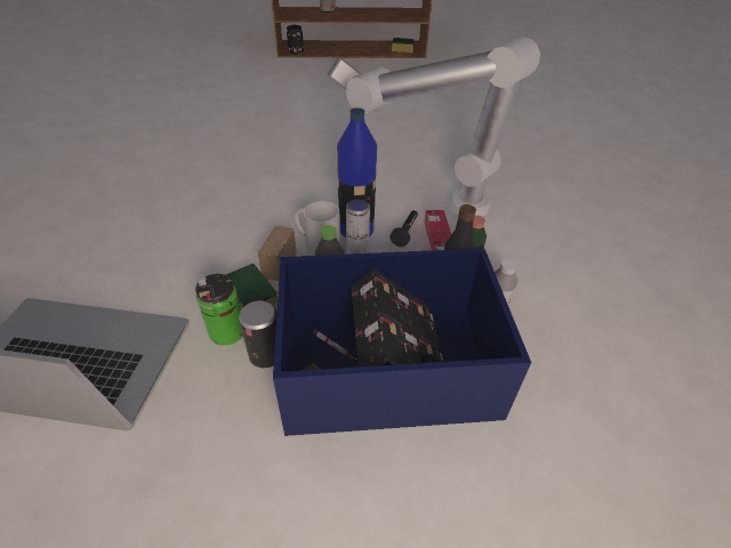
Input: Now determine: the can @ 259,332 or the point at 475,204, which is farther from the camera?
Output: the point at 475,204
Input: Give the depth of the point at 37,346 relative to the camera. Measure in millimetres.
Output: about 896 mm
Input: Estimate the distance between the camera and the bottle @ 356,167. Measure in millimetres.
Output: about 1019 mm
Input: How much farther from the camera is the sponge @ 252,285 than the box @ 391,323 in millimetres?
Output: about 199 mm
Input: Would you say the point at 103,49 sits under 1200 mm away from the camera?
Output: nope
